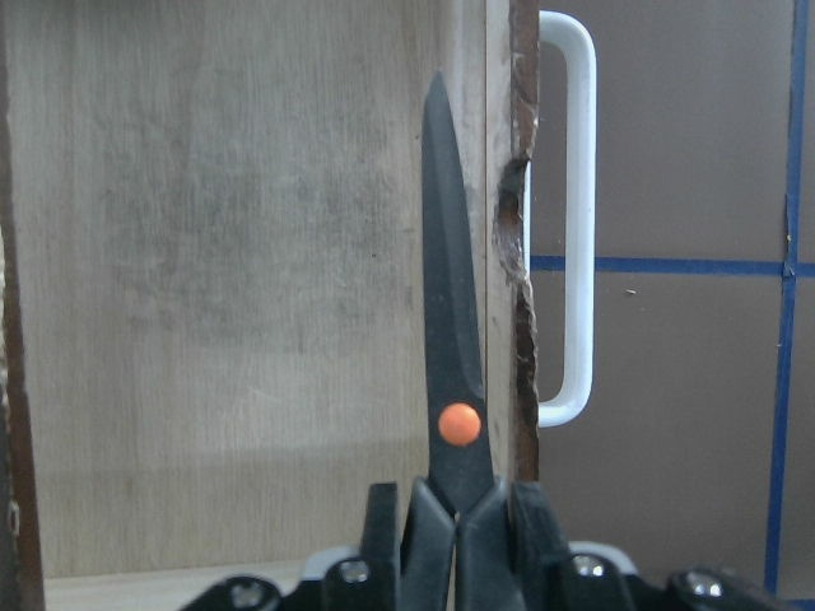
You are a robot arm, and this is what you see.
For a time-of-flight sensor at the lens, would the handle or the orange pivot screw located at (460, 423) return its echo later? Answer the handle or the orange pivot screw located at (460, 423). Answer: the handle
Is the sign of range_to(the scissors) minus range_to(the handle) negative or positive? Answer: negative
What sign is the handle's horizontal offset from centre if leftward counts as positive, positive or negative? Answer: negative
